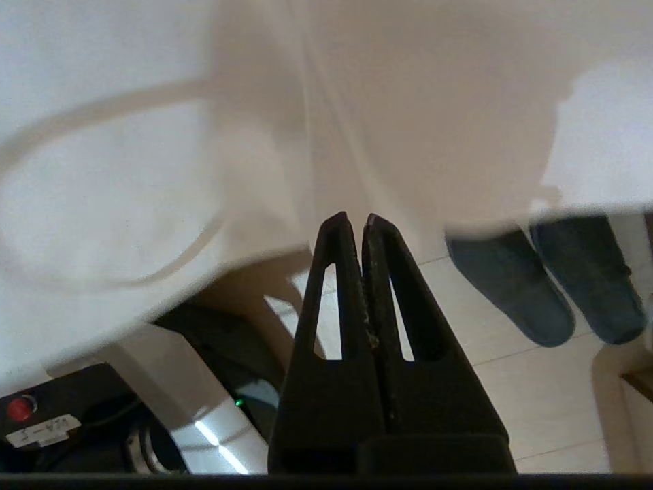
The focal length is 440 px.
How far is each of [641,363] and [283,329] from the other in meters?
0.640

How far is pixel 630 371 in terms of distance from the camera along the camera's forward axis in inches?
30.44

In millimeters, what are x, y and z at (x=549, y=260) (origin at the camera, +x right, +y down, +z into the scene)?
(358, 25, 694)

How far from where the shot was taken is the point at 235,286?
74.3 centimetres

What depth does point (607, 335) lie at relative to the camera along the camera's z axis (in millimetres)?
747

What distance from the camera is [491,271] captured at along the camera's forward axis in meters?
0.688

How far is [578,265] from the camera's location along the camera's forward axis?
683 millimetres

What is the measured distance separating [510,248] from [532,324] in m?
0.157

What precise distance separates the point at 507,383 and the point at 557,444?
6.56 inches

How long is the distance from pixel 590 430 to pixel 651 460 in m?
0.100

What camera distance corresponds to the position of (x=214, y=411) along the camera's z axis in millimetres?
542

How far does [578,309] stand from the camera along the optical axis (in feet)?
2.462

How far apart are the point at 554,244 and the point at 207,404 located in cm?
55.9

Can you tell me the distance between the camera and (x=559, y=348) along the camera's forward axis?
77.1 cm

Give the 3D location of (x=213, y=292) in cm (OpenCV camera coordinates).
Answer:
(-19.3, 8.2, 74.7)

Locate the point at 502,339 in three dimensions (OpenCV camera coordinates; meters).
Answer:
(0.314, 0.169, 0.773)

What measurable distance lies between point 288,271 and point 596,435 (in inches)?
25.81

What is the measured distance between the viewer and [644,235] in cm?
71.3
